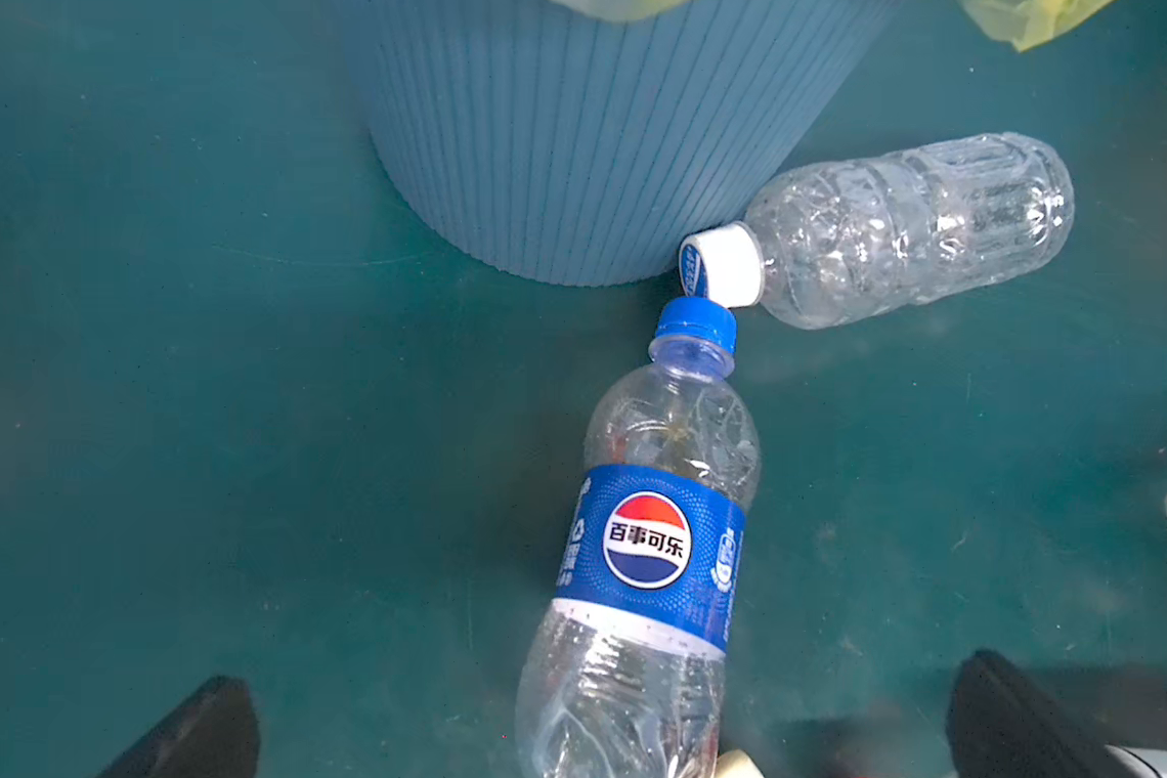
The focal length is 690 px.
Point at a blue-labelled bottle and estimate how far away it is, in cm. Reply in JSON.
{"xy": [621, 673], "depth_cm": 19.0}
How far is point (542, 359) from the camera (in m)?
0.279
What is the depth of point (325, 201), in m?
0.290
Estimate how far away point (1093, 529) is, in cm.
29.0
